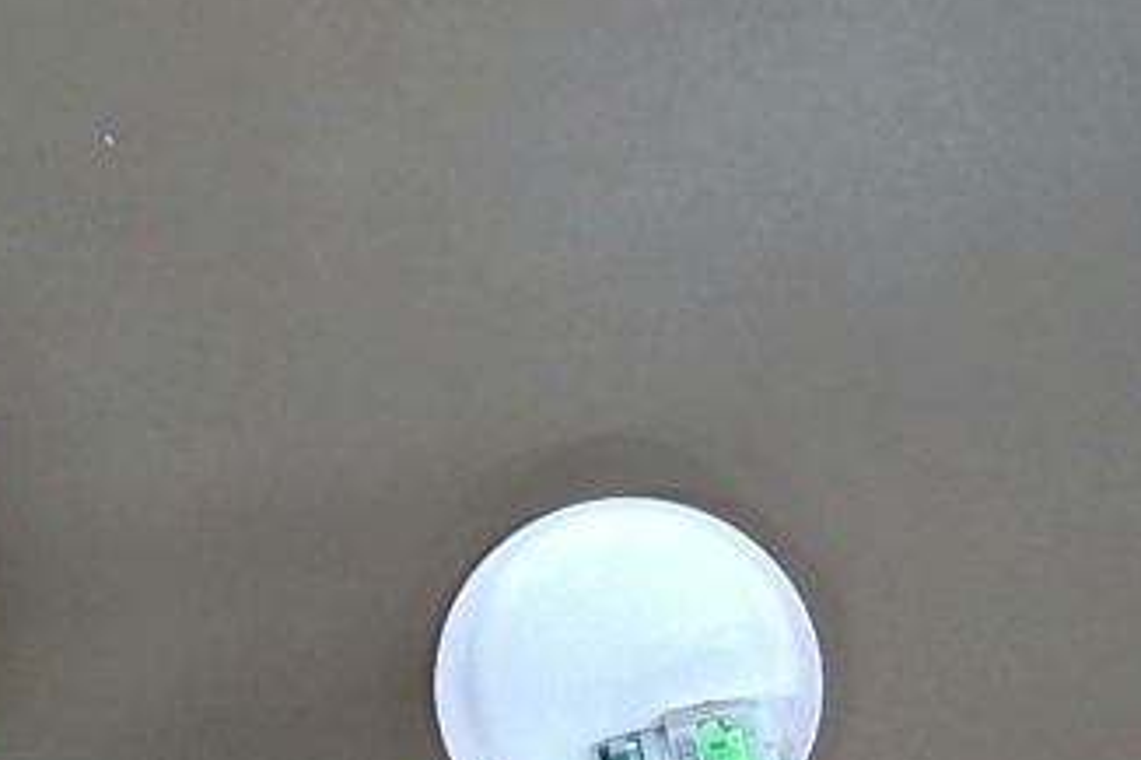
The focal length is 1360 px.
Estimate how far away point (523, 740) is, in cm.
66.0
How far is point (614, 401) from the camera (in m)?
0.65
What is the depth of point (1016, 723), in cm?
66.0
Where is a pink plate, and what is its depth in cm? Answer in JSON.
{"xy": [551, 635], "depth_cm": 65.4}
